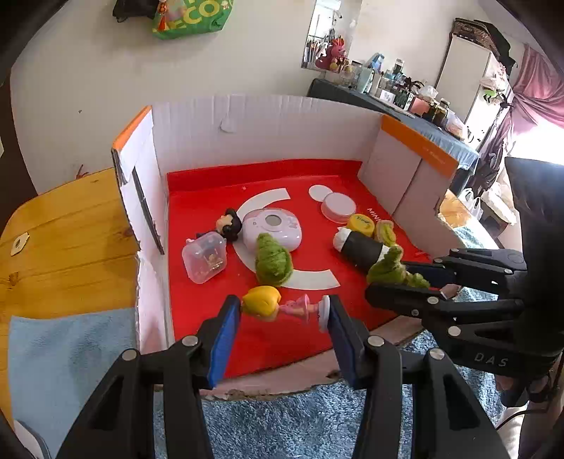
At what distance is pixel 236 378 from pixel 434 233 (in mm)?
238

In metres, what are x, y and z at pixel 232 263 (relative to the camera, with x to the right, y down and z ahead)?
(-0.042, 0.016, 0.177)

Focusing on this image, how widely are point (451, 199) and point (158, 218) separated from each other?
0.525 m

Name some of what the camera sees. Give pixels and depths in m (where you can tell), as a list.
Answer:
- round pale pink gadget (273, 230): 0.175 m
- clear small plastic case (204, 258)
- wooden table (63, 240)

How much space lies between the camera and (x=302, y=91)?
1045mm

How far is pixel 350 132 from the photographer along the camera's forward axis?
241 millimetres

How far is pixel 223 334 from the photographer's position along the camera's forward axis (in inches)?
3.32

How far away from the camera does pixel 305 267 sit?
18.4cm

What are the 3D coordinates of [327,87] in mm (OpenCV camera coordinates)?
(239, -835, 910)

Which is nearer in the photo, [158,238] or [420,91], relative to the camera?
[158,238]

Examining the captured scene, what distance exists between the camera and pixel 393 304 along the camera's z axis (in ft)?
0.397

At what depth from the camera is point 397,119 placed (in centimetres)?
63.8

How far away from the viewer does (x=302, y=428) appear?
103 mm

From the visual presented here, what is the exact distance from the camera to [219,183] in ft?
0.763

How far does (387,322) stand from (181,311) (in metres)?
0.161

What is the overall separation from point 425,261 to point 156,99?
1219 mm

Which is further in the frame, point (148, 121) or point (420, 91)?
point (420, 91)
